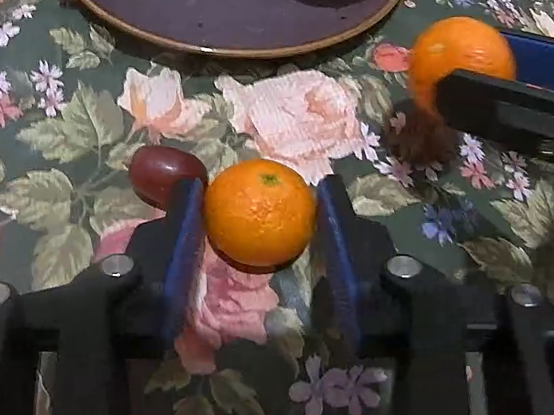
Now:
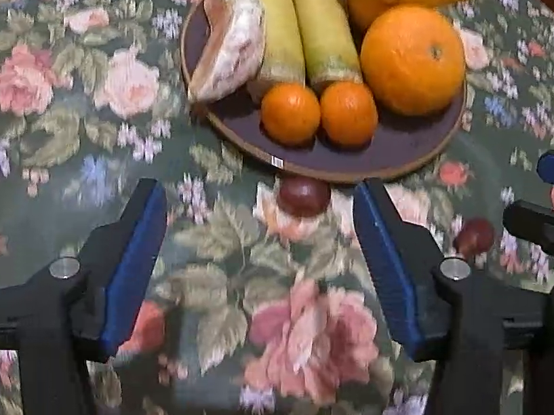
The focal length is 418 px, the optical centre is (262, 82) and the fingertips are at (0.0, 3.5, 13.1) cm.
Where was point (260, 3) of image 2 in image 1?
out of view
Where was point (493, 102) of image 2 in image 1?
out of view
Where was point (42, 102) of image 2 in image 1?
out of view
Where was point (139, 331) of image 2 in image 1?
out of view
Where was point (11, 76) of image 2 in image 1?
out of view
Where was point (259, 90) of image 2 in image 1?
out of view
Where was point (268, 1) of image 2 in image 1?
out of view
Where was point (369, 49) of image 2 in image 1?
out of view
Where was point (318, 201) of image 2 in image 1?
[204, 86]
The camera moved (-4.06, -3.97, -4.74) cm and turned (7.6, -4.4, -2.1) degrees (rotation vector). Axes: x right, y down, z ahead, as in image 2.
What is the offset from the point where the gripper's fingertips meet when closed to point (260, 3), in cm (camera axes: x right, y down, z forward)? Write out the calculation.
In image 1: out of view, so can't triangulate
Depth ≈ 23.4 cm
Right of the camera = (x − centre x) × depth / focal length = (260 − 262) × 23.4 / 418 = -0.1 cm
Down from the camera = (y − centre y) × depth / focal length = (3 − 82) × 23.4 / 418 = -4.4 cm
From the fingertips = (right, down, depth) − fingertips = (-0.1, -4.4, 23.4) − (0.0, 3.5, 13.1) = (-0.1, -7.9, 10.3) cm
If I closed now, would that point be between the fingertips? no
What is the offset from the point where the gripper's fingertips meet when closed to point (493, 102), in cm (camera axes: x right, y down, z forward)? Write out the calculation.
In image 1: out of view, so can't triangulate
Depth ≈ 26.9 cm
Right of the camera ≈ 16.7 cm
Down from the camera ≈ 1.5 cm
From the fingertips = (right, down, depth) − fingertips = (16.7, 1.5, 26.9) − (0.0, 3.5, 13.1) = (16.7, -2.0, 13.8) cm
If I closed now, would that point be between the fingertips? no
